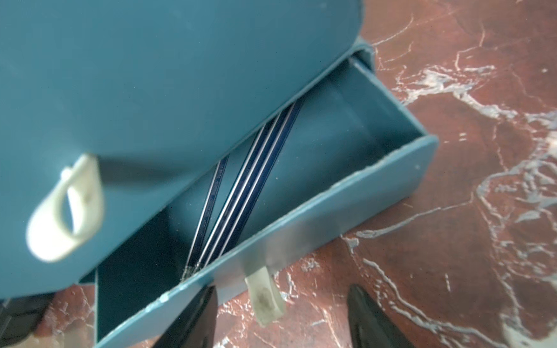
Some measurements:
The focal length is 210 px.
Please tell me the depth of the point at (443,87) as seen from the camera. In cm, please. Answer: Roughly 12.9 cm
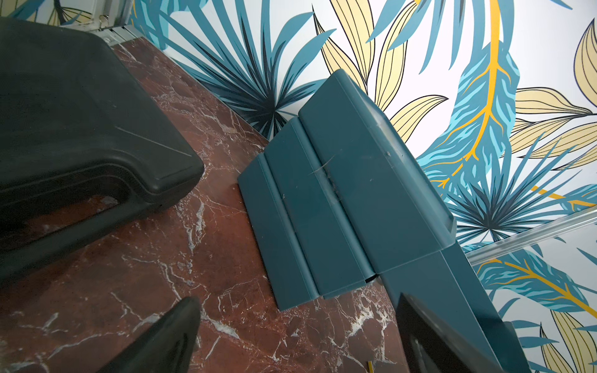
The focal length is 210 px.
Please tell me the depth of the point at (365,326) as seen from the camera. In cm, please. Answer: Roughly 40.5 cm
